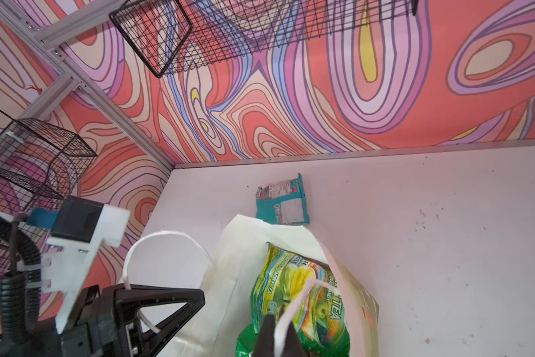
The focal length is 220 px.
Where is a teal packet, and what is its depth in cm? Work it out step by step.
Position in the image: (280, 199)
Edge pixels: (256, 206), (305, 198)
Apparent size = sqrt((305 - 256)**2 + (206 - 198)**2) = 50 px
True size ~ 12.8 cm
Depth = focal length * true size / apparent size = 220 * 12.8 / 50 = 56.3 cm
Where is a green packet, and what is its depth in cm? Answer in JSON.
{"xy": [318, 323], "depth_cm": 24.7}
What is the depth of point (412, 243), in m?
0.458
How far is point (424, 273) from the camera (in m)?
0.425
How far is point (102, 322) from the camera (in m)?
0.165
